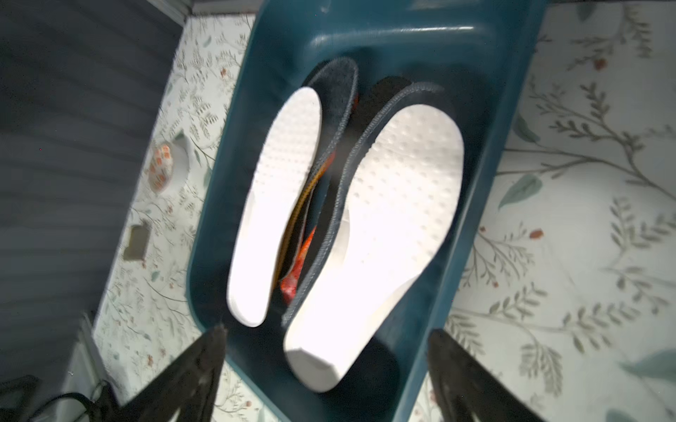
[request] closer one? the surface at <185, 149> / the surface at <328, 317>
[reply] the surface at <328, 317>
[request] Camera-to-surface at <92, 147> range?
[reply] about 50.4cm
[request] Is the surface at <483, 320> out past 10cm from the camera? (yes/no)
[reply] yes
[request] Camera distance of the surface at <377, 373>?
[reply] about 21.3cm
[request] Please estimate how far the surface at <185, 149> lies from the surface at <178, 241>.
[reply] about 15.7cm
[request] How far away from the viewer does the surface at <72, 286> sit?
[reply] about 56.2cm
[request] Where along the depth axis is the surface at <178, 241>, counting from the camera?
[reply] about 41.1cm
